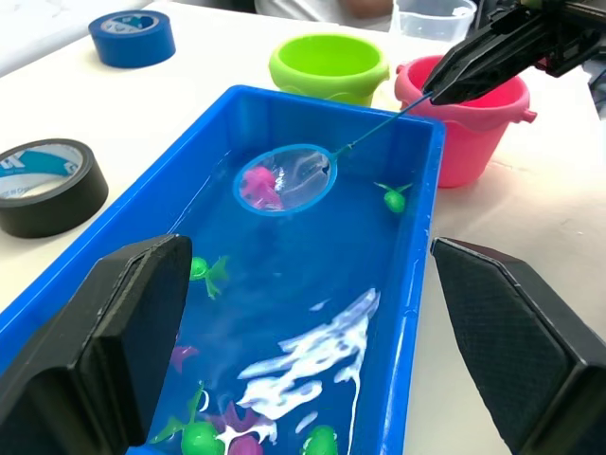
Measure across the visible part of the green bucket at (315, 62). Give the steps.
Real size ≈ 11.5 cm
Endpoints: (272, 55), (388, 76)
Size in pixels = √((388 - 272)² + (76 - 55)²) = 118 px
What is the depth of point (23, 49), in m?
0.564
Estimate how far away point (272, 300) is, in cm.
26.6
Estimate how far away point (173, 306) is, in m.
0.082
